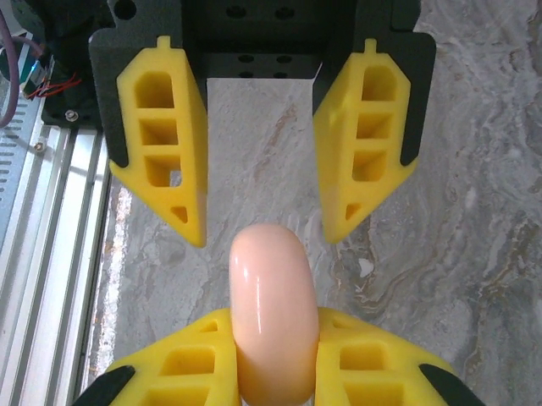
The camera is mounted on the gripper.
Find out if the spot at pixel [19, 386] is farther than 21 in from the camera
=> no
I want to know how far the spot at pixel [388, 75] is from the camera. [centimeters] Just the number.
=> 9.9
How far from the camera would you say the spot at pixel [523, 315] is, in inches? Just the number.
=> 15.2
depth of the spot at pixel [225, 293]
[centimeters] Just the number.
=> 35.3
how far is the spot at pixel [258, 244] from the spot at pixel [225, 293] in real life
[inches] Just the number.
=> 11.2
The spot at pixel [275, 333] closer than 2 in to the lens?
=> no
